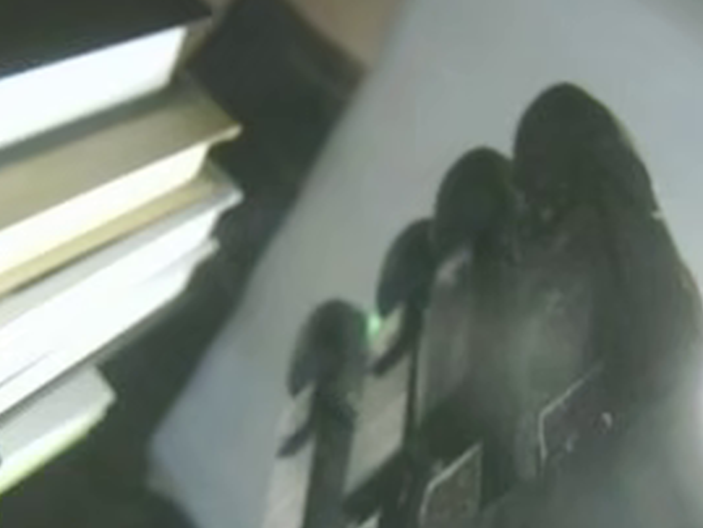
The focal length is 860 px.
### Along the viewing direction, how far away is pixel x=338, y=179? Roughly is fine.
It's 44 centimeters away.

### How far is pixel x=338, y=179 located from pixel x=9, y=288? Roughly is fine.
The distance is about 20 centimeters.

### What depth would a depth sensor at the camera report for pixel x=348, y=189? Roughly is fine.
Its depth is about 44 centimeters.

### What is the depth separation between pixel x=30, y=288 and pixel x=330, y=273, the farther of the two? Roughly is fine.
Pixel x=330, y=273 is 18 centimeters farther back.

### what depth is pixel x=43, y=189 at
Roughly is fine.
I'd say 28 centimeters.

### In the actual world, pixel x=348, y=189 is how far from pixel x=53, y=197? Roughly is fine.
Close to 19 centimeters.

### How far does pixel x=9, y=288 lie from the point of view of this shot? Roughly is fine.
28 centimeters, roughly.

